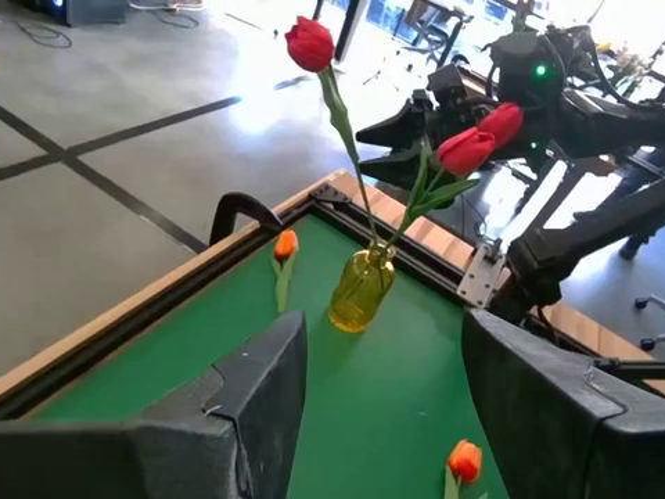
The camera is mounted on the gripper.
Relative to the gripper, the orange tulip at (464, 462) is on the right.
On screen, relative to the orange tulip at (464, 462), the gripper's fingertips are higher.
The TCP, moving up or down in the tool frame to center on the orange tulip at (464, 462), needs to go 31.6 centimetres down.
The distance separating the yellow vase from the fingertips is 41.7 centimetres.
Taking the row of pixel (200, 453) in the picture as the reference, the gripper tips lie above it.
